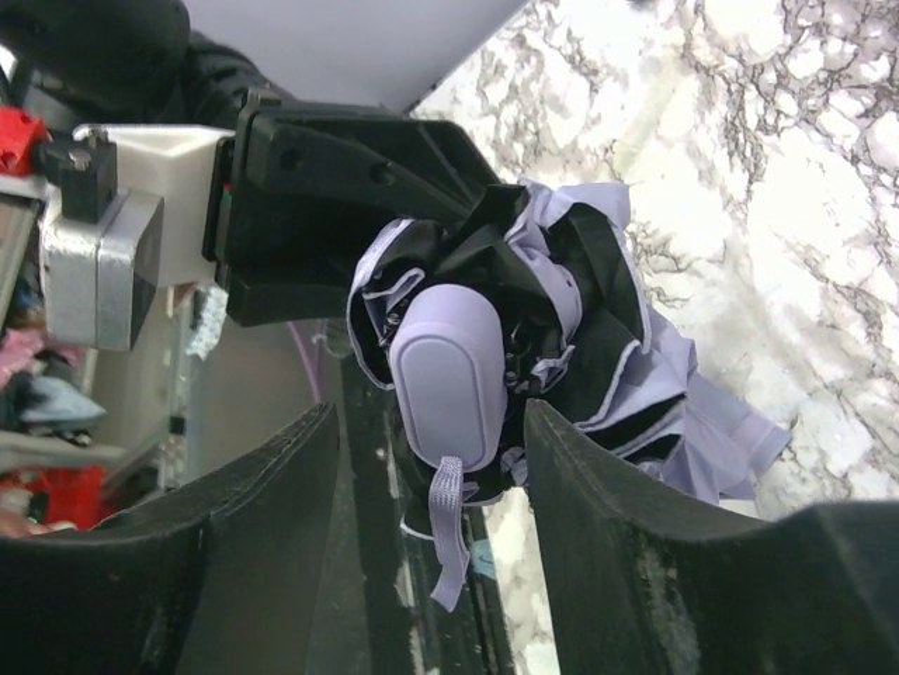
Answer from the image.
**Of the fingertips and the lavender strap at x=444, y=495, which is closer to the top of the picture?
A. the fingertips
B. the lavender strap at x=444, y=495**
A. the fingertips

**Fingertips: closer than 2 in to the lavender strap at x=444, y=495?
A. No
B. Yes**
B. Yes

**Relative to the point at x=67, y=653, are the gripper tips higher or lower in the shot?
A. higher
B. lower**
A. higher

